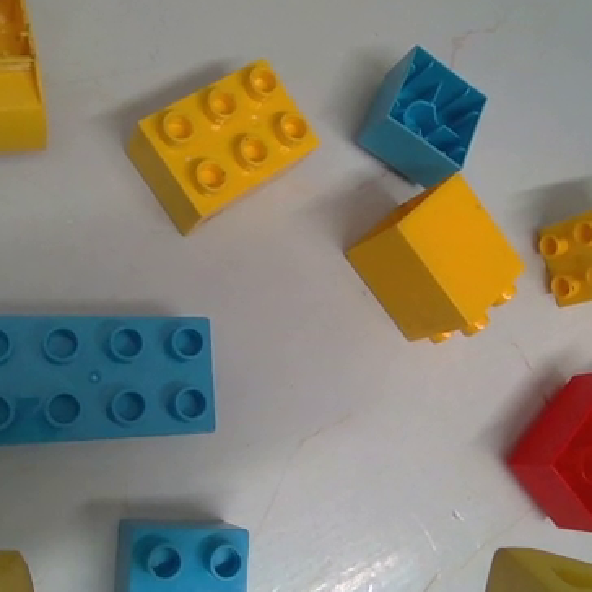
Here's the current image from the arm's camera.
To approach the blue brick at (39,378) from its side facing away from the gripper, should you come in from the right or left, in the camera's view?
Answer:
Left.
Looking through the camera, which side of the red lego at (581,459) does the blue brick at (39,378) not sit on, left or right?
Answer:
Right.
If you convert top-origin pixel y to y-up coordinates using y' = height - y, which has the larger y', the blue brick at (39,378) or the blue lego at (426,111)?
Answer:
The blue lego.
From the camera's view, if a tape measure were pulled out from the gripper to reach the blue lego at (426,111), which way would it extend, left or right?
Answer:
Right.
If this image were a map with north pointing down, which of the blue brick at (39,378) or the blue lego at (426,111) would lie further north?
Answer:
The blue brick.
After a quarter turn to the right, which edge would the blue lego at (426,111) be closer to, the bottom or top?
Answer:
Bottom.
